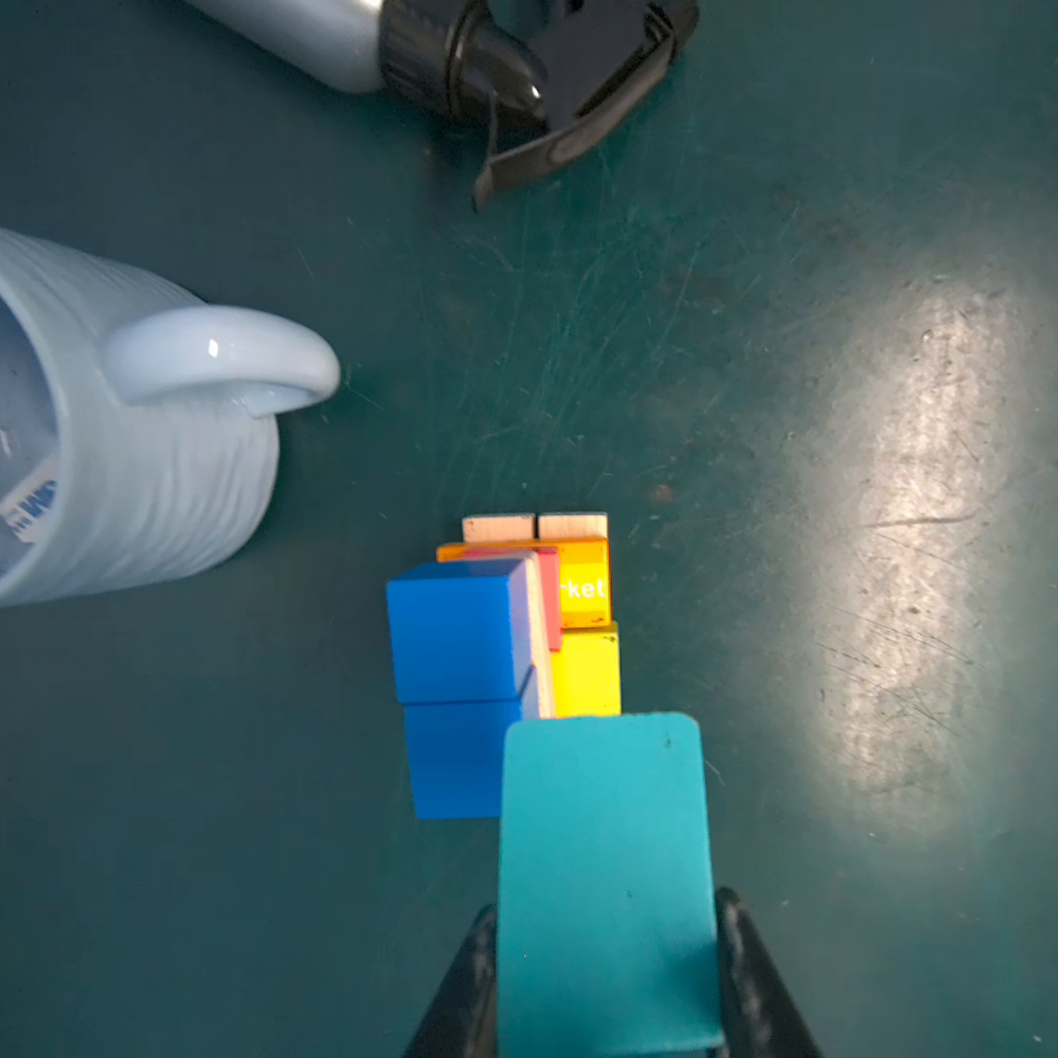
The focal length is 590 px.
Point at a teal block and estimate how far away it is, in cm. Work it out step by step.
Pixel: (609, 927)
Opposite edges: (499, 893), (711, 880)
Apparent size = sqrt((711 - 499)^2 + (893 - 880)^2) = 212 px
True size: about 3.1 cm
Distance from the camera = focal length * true size / apparent size = 590 * 3.1 / 212 = 8.6 cm
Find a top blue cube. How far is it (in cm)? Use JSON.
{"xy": [457, 604], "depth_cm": 14.3}
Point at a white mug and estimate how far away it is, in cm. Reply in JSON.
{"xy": [22, 431], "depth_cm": 18.7}
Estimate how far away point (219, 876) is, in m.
0.26
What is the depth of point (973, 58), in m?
0.20
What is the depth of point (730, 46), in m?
0.20
